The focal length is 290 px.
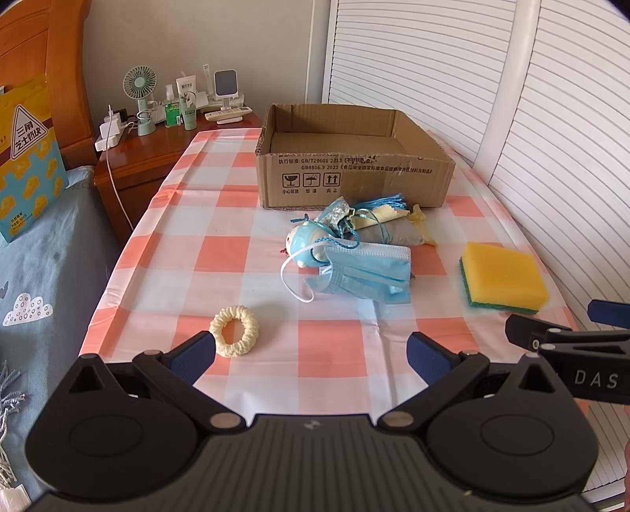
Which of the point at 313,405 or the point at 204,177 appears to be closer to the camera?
the point at 313,405

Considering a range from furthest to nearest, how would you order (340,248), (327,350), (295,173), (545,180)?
1. (545,180)
2. (295,173)
3. (340,248)
4. (327,350)

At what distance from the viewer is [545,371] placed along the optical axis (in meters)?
0.07

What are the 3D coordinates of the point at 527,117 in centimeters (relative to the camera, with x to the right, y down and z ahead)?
(38.5, -26.2, 36.7)

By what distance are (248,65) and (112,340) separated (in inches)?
39.95

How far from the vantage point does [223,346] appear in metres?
0.22

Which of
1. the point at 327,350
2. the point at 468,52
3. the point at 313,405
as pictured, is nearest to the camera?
the point at 313,405

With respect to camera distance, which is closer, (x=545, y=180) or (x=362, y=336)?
(x=362, y=336)

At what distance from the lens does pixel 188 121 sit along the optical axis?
0.68m

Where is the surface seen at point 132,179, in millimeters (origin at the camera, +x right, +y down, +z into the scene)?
(-426, -203, 582)

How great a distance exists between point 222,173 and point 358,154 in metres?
0.22

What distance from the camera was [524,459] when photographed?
38 millimetres

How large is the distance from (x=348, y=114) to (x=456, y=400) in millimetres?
544

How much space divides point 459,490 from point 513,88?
593 millimetres

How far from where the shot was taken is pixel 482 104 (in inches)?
18.73

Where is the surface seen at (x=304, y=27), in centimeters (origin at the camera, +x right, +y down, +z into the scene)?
(-2.8, -87.6, 82.2)

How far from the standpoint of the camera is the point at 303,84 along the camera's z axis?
1001 millimetres

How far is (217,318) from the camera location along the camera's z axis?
23.6 cm

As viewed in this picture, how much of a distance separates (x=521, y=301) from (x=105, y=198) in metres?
0.82

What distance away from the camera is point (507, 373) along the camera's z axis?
7.5 centimetres

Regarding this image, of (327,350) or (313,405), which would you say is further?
(327,350)

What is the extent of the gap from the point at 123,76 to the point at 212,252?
87.4cm

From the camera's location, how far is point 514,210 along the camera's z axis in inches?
18.37
